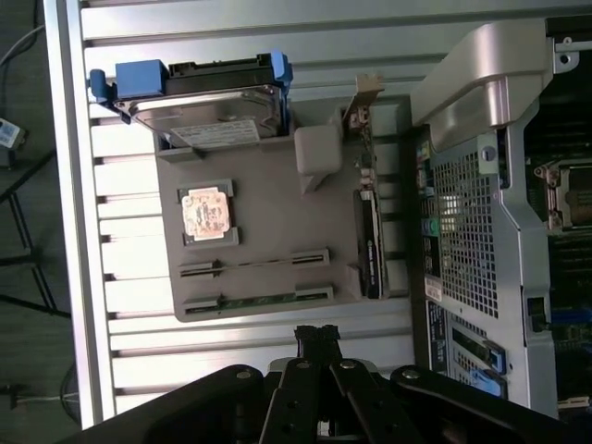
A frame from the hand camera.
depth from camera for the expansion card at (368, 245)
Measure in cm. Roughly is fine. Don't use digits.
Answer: twenty-nine centimetres
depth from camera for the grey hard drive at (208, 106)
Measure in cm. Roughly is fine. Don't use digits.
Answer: twenty-three centimetres
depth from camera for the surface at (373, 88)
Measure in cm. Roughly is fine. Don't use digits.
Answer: twenty-five centimetres
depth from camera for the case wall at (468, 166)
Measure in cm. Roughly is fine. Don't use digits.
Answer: twenty-six centimetres
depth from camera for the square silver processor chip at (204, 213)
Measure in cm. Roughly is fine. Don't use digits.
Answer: thirty-five centimetres
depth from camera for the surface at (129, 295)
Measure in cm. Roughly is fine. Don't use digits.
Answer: thirty-seven centimetres
